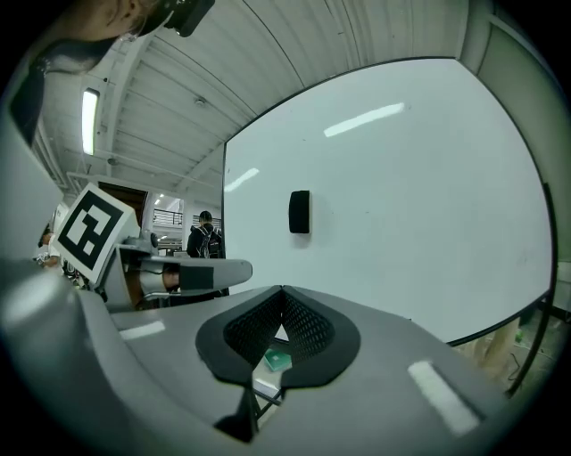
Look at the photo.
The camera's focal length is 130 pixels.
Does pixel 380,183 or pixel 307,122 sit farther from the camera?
pixel 307,122

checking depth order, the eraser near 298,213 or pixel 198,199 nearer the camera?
the eraser near 298,213

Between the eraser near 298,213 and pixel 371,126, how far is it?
0.299 m

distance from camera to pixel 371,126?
0.261 m

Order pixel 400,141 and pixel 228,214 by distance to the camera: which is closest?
pixel 400,141

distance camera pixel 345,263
0.280 m

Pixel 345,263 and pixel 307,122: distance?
0.420 m

